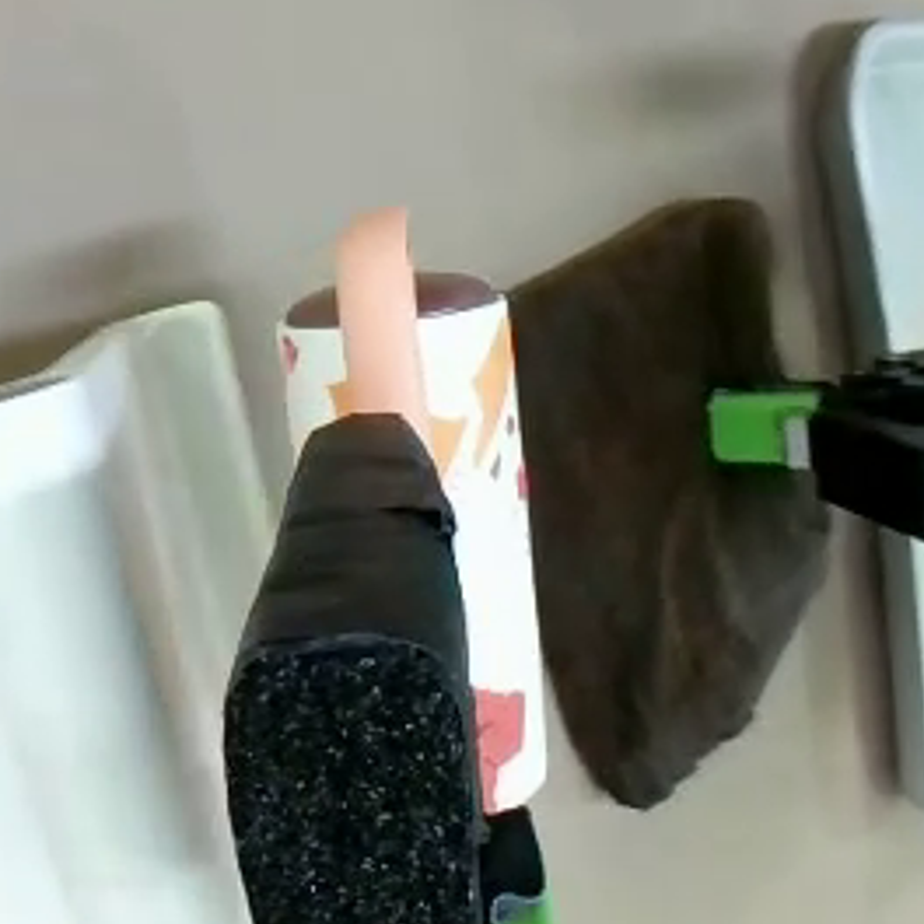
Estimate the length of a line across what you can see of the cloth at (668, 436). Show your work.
Physical size ≈ 17.2 cm
Edge pixels: (644, 218), (704, 754)
Size in pixels = √((704 − 644)² + (754 − 218)²) = 539 px
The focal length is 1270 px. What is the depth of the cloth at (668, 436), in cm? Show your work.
Distance from the camera = focal length × physical size / size in pixels = 1270 × 17.2 / 539 = 40.5 cm
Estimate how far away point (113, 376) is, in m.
0.184
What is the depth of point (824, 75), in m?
0.459
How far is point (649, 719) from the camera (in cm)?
37.5
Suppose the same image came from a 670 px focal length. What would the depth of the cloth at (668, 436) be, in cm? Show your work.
Distance from the camera = focal length × physical size / size in pixels = 670 × 17.2 / 539 = 21.4 cm
